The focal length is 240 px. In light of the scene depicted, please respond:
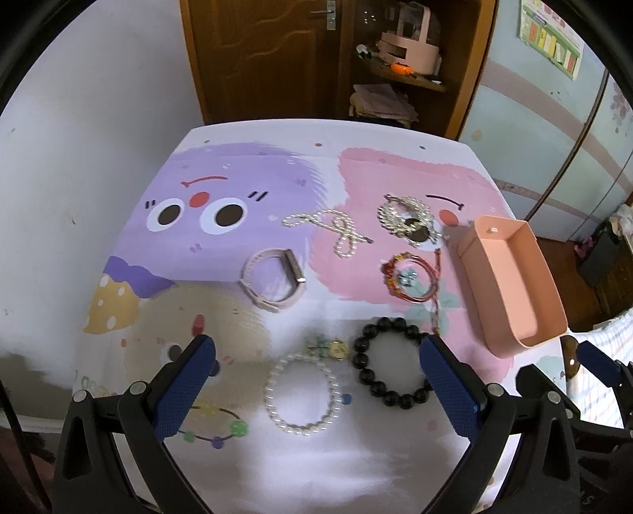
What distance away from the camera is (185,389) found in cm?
7.0

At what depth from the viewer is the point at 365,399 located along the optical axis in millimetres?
175

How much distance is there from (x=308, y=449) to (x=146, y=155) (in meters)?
1.210

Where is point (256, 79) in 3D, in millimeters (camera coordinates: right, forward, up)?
(-348, 1089, 1113)

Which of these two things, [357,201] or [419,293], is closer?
[419,293]

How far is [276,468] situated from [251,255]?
203mm

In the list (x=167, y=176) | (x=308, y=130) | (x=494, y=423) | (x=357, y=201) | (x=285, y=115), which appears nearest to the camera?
(x=494, y=423)

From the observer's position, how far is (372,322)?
0.696 ft

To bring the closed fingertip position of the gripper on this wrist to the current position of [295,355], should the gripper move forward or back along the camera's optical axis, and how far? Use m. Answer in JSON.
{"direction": "forward", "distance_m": 0.064}

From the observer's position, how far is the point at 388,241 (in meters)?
0.264

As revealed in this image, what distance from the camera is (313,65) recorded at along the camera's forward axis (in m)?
1.030

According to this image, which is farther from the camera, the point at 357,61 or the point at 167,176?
the point at 357,61

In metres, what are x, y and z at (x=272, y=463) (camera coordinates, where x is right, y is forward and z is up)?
(-0.033, 0.142, -0.152)

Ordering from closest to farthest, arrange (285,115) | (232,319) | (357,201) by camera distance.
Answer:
1. (232,319)
2. (357,201)
3. (285,115)

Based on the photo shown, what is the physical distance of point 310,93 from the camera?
1.192m

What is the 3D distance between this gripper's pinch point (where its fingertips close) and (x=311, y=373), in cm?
7.6

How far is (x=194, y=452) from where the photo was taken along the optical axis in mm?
140

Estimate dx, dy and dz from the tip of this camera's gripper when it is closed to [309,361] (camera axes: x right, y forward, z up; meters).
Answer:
(-0.004, 0.061, -0.043)

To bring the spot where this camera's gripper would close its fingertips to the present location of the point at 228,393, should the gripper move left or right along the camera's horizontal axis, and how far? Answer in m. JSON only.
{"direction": "left", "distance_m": 0.071}

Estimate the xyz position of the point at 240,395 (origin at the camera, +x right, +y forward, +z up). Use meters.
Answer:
(-0.060, 0.172, -0.103)

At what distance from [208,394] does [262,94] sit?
61.39 inches

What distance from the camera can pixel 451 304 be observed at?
0.731ft

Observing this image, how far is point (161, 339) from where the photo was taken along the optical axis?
0.192 metres

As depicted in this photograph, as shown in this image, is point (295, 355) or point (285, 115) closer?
point (295, 355)

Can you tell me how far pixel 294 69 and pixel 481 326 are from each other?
149.6 centimetres

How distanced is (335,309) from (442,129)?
946 mm

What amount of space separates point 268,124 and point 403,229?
0.340 m
